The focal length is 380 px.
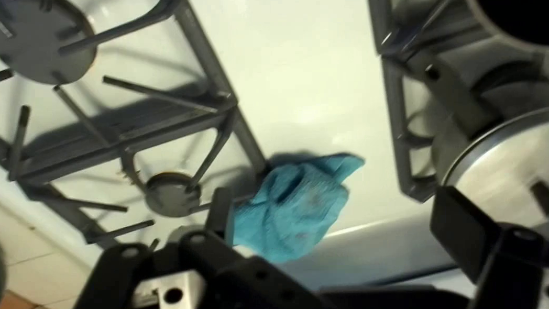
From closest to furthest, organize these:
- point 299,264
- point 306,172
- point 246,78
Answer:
1. point 246,78
2. point 306,172
3. point 299,264

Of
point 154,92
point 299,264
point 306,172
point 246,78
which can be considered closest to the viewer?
point 154,92

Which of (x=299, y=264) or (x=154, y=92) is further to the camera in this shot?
(x=299, y=264)

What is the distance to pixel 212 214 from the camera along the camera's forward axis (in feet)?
0.438

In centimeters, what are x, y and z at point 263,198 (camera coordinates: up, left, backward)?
(-5.0, 1.2, -43.8)

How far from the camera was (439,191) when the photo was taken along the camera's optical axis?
158 mm

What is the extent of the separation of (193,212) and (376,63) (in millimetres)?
272

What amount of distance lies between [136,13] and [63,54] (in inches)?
2.64

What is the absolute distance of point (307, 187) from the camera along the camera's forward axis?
1.349 ft

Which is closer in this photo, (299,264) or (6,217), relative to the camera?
(6,217)

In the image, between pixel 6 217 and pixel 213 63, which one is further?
pixel 6 217

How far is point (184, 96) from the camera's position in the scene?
1.120 feet

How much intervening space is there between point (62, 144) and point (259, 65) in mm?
226

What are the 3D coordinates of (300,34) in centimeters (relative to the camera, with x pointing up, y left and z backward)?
(10.5, -2.3, -33.8)

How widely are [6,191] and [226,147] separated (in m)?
0.252

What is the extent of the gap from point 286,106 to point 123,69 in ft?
0.523

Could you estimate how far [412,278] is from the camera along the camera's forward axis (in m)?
0.669

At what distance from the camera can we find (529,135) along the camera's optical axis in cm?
32.3

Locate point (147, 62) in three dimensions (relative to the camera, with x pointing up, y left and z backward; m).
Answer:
(0.085, 0.116, -0.349)

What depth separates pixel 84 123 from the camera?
0.344 meters

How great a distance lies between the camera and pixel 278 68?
36.0cm

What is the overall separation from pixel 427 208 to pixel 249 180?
25.5 cm

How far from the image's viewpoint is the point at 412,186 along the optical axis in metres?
0.494
